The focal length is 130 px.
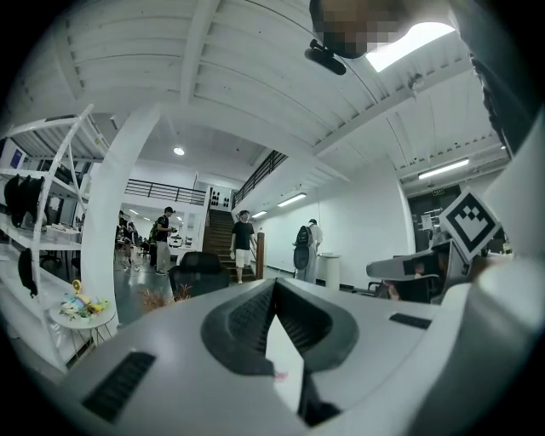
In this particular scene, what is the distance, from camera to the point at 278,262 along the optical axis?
4.375m

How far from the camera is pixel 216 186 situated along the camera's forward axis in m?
6.680

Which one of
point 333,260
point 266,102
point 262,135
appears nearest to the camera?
point 266,102

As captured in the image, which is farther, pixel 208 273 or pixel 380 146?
pixel 380 146

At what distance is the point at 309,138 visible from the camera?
5.743 feet

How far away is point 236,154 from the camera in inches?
220.97

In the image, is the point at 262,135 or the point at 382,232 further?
the point at 382,232

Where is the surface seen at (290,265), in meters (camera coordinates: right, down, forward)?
(0.573, 1.470, 3.833)

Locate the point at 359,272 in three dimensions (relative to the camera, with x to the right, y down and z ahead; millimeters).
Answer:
(1703, 1069, 2105)

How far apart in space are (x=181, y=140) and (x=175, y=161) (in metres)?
1.099

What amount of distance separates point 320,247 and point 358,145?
236.3 centimetres

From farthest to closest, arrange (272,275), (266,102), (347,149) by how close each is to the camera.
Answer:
(272,275) > (347,149) > (266,102)

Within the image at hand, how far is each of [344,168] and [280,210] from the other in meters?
2.782

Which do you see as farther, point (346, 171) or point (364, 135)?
point (346, 171)

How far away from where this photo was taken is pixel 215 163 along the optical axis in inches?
224.84

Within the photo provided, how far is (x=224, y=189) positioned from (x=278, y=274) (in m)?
5.434

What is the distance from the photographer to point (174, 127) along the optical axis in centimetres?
353.3

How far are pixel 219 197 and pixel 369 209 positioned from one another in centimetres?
659.5

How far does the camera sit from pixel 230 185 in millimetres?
6805

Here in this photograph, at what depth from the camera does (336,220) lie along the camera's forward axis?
2.773m

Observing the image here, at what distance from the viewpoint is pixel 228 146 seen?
197.43 inches

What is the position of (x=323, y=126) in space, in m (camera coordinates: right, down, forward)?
(0.711, -1.289, 1.501)

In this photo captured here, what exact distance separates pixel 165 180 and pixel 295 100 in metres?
6.379
